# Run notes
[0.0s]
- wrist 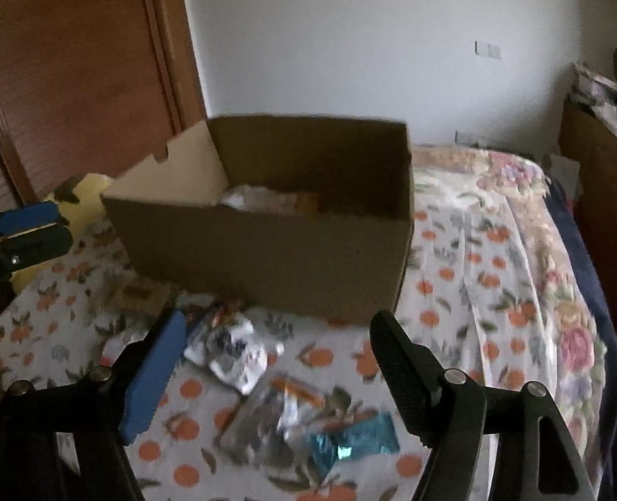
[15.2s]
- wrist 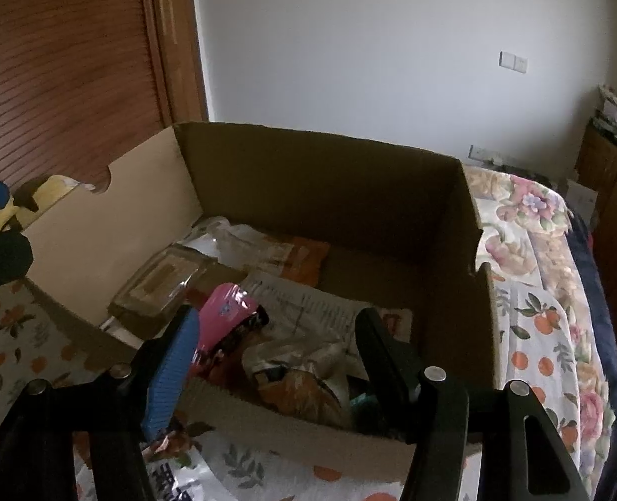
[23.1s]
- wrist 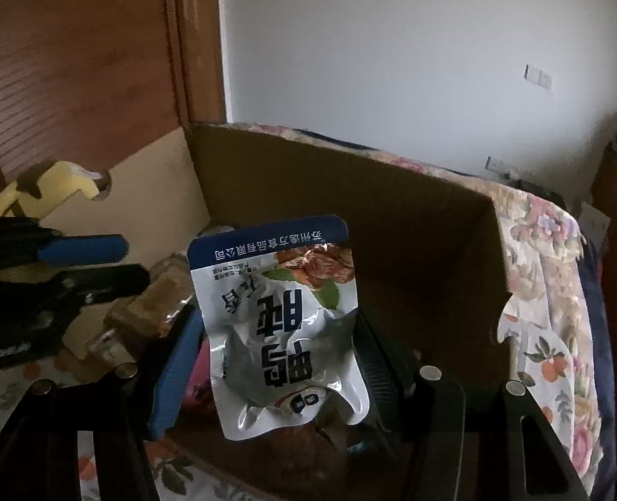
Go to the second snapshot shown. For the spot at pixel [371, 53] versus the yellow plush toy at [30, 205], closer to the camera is the yellow plush toy at [30, 205].
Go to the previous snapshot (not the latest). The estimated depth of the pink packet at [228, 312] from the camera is 213 mm.
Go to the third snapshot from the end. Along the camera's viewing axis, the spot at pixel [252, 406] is 225 mm out.
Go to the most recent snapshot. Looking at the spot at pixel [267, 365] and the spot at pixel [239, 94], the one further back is the spot at pixel [239, 94].
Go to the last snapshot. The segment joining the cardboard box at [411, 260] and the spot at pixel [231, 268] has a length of 202 mm.
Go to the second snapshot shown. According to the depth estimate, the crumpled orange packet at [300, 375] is 191 mm from the camera.
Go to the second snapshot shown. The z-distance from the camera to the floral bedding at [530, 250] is 716 mm.
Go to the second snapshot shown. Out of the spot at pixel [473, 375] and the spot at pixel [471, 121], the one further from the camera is the spot at pixel [471, 121].
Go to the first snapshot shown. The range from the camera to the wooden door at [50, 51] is 486 mm.
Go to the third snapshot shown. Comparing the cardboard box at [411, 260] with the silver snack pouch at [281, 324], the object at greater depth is the cardboard box.
